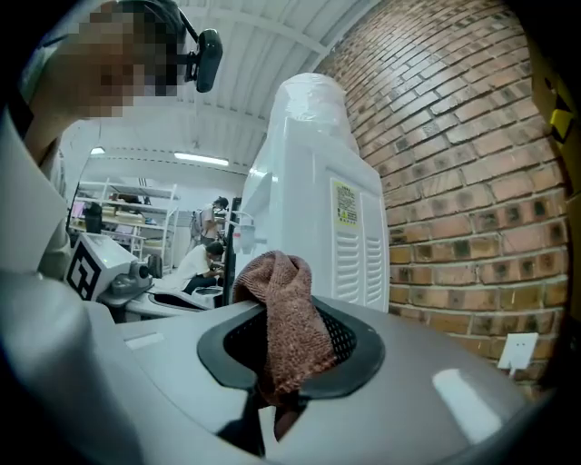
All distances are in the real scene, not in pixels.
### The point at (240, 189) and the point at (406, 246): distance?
417.8 cm.

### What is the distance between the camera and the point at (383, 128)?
40.8 cm.

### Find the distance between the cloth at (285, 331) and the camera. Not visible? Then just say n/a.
6.7 cm.

